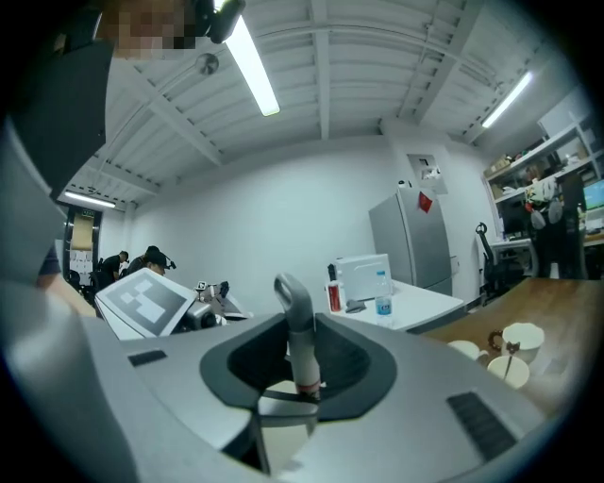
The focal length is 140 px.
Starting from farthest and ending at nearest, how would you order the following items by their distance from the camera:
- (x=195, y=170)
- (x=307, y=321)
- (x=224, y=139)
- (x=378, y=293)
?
(x=195, y=170) → (x=224, y=139) → (x=378, y=293) → (x=307, y=321)

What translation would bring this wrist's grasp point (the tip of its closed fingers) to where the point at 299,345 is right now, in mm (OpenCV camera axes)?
(6, 31, -9)

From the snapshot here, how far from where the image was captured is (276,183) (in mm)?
1846

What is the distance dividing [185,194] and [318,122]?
8.366 ft

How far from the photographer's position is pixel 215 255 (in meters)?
1.854

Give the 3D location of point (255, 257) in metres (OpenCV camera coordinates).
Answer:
(-0.576, 0.222, 1.761)

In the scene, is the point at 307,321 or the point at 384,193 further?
the point at 384,193

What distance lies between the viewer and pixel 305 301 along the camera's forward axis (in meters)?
0.100

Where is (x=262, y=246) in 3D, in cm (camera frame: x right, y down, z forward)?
(-47.6, 8.9, 176.2)

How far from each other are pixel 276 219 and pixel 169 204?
7.715ft

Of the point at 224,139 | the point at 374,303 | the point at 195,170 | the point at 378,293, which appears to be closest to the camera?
the point at 378,293

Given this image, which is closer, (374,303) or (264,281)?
(374,303)

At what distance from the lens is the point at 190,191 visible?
2104mm

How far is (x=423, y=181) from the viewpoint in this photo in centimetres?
138.6

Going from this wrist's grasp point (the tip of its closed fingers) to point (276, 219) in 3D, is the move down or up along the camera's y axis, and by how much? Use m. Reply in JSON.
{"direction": "up", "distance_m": 0.311}

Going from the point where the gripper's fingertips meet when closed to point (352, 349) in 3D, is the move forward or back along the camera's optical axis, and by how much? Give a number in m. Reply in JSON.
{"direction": "back", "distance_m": 0.042}

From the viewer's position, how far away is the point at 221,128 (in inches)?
61.27

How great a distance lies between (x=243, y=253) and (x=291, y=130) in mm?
1919

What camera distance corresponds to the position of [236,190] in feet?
6.343

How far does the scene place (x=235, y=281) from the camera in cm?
176.4

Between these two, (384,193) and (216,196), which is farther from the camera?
(216,196)

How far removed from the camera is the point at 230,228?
6.121 feet

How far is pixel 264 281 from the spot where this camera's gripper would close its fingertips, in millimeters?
1726

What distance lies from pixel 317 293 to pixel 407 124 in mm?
2799

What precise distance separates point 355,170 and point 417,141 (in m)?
1.099

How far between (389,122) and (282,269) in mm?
2643

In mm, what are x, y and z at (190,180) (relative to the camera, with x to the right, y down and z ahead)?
(-2047, -1097, 2147)
